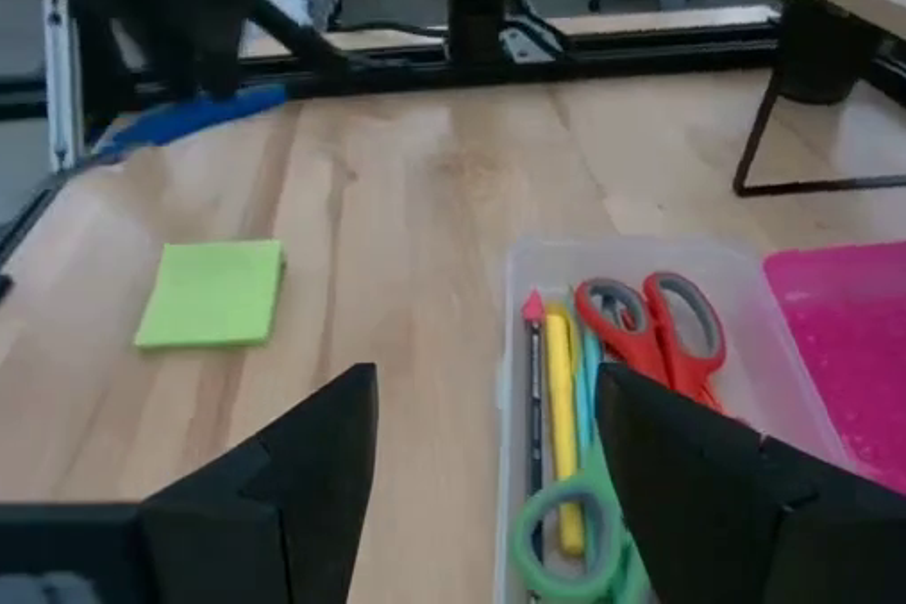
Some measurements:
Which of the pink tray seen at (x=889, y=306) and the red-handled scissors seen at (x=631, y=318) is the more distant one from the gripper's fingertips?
The pink tray

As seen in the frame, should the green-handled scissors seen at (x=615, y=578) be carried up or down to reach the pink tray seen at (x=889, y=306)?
Up

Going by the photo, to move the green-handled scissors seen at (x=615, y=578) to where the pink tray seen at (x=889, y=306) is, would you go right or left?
Right

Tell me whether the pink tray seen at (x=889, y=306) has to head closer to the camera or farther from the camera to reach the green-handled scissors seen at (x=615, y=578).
Closer

